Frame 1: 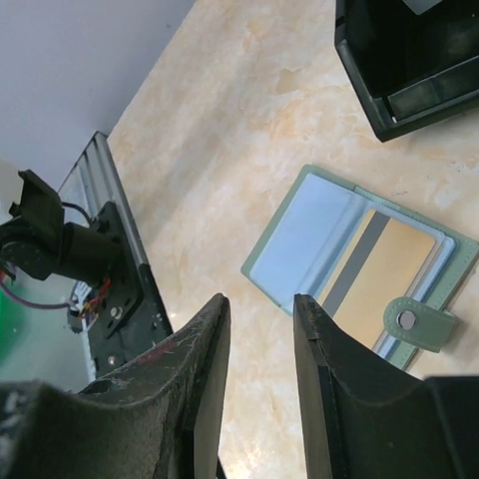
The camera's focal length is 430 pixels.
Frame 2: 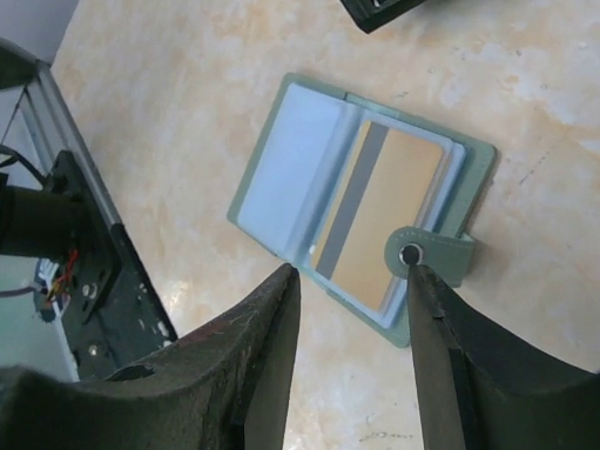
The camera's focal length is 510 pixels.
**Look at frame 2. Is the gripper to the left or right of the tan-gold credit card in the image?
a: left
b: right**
a: left

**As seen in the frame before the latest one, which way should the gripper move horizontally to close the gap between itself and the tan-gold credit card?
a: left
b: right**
b: right

